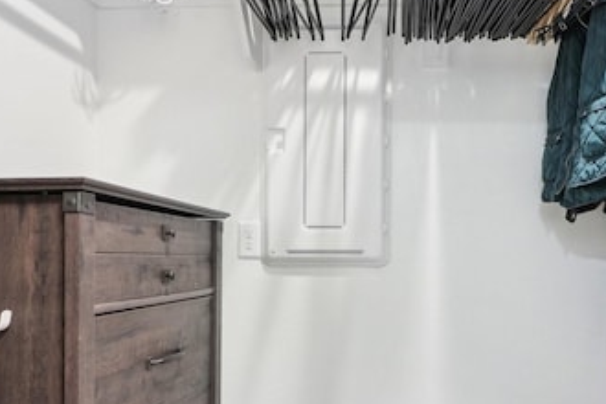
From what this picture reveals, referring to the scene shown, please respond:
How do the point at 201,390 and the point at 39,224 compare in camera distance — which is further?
the point at 201,390

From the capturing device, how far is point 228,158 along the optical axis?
2036 mm

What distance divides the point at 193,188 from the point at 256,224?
0.81 feet

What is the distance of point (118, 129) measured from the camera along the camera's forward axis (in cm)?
211

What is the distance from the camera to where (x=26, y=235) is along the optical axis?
3.77ft

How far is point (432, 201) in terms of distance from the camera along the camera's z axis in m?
1.90

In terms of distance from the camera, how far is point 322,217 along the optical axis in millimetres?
1932

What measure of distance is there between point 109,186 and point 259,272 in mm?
844

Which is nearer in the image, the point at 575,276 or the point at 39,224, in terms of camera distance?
the point at 39,224

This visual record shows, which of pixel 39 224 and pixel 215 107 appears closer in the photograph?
pixel 39 224

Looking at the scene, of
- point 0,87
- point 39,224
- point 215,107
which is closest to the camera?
point 39,224

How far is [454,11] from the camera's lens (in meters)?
1.62

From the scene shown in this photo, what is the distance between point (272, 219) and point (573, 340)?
107cm

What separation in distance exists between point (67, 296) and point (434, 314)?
1.15 m

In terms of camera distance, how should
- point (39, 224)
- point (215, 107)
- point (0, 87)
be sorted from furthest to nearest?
point (215, 107)
point (0, 87)
point (39, 224)

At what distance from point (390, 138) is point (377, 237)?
0.33 meters

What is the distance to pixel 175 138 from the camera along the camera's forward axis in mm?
2074

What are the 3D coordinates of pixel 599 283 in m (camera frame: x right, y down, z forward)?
(0.96, 0.26, 1.78)

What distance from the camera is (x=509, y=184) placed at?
6.10 feet

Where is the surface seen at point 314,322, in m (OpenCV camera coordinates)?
(0.04, 0.40, 1.93)

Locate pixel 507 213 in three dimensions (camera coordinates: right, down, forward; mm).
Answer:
(670, 38, 1852)

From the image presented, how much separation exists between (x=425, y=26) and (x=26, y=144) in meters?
1.16

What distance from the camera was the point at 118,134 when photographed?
2111mm
